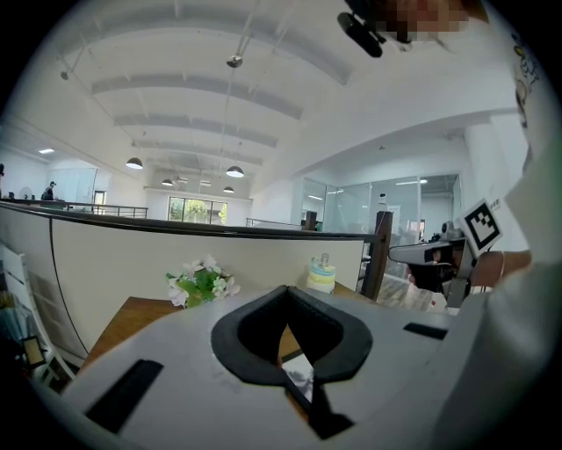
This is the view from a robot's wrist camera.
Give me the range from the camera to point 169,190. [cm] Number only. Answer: 427
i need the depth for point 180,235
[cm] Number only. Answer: 38
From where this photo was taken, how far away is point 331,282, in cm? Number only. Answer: 48
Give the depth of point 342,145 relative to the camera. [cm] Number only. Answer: 177
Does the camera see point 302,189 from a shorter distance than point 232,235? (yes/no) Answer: no
